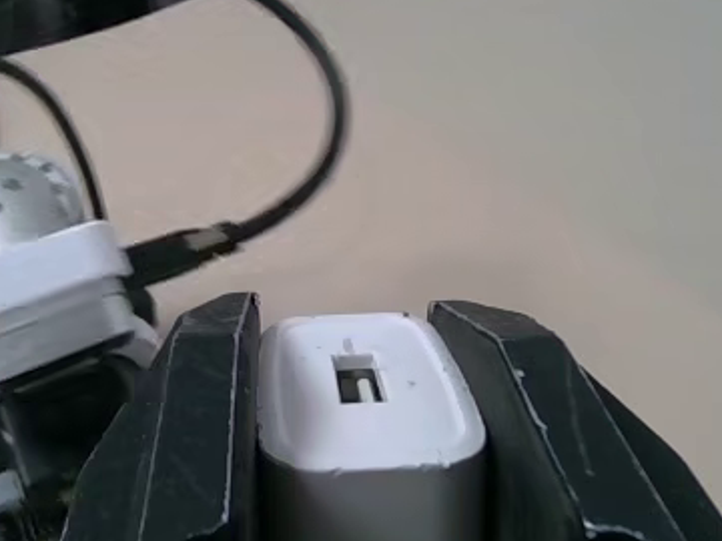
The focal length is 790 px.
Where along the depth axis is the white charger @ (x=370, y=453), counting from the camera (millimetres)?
73 millimetres
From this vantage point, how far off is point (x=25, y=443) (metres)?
0.20 metres
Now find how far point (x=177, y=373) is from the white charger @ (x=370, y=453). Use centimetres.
2 centimetres
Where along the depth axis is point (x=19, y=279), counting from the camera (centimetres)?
17 centimetres
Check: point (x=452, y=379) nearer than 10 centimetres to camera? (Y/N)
Y
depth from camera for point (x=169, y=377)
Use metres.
0.07 metres
